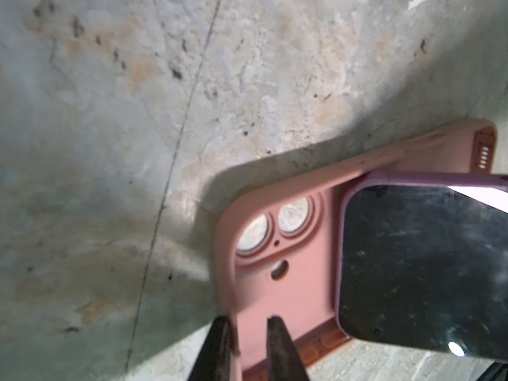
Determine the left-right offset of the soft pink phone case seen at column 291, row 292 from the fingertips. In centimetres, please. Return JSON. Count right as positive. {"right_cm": 1.7}
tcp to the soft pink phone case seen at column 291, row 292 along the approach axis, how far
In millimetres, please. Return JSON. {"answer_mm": 18}
